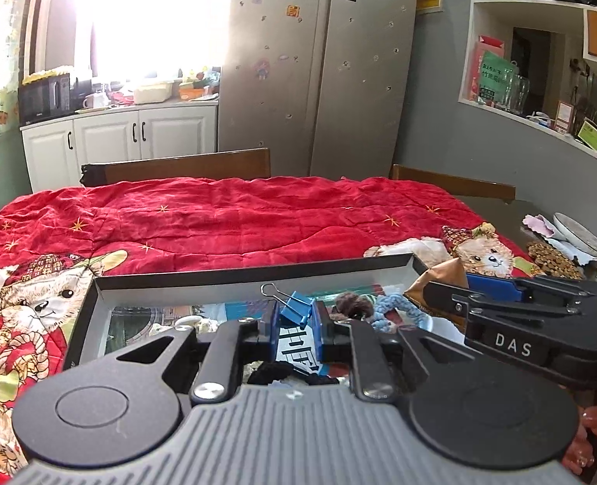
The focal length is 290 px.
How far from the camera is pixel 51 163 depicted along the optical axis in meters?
1.271

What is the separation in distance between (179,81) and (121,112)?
430 mm

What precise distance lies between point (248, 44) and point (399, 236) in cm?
108.8

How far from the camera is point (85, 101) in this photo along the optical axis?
1268 mm

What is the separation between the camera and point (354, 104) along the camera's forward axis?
126.3 cm

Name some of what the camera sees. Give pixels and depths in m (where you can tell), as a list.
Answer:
- red-clothed bench [240,224]: 0.377 m
- plate [578,239]
- black tray [256,271]: 0.252 m

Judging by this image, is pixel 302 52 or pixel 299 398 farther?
pixel 302 52

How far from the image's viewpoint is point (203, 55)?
158.2 cm

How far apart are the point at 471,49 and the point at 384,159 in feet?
2.495

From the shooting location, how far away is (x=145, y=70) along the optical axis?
1.535 m

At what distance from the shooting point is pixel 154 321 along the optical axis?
0.716ft

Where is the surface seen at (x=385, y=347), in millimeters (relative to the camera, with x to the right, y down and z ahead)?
(29, 35, 89)

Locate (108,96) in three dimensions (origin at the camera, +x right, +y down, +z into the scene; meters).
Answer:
(-1.175, -0.901, 1.338)

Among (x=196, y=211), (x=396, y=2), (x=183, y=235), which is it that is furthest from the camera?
(x=396, y=2)

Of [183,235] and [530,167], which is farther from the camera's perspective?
[530,167]

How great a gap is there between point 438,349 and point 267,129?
4.234ft

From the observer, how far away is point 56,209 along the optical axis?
1.143 ft

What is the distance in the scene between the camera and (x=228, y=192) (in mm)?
453
